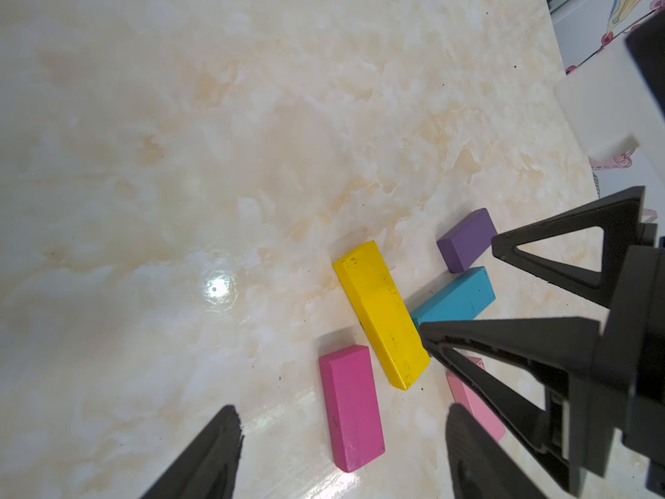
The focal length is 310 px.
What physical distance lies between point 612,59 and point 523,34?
422 mm

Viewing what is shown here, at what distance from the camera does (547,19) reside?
430 millimetres

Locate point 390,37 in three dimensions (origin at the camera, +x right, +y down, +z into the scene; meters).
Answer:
(0.050, -0.171, 0.262)

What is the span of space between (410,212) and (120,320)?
19.7cm

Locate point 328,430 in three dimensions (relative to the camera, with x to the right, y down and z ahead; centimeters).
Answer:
(-0.2, 10.3, 18.5)

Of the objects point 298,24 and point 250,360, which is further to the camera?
point 298,24

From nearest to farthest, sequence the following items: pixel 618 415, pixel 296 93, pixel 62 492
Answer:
pixel 618 415 → pixel 62 492 → pixel 296 93

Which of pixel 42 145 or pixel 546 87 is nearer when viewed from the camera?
pixel 42 145

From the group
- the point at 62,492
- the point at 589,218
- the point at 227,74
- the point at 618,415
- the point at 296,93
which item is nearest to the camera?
the point at 618,415

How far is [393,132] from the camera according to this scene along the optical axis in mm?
247

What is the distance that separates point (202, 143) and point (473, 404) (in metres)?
0.25

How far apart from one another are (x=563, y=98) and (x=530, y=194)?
30.3 centimetres

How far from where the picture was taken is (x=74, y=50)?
5.98 inches

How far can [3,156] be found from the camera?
5.29 inches

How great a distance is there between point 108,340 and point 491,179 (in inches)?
12.83

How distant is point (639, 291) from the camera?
0.10 m

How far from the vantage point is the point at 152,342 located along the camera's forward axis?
14.9cm

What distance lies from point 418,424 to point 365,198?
15.8cm

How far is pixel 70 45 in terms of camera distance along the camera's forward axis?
0.15 meters

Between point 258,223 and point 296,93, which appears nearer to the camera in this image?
point 258,223

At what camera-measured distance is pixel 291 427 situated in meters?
0.17

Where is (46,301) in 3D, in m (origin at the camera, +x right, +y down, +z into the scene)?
(-0.120, 0.021, 0.134)

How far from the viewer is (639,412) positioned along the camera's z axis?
0.273ft
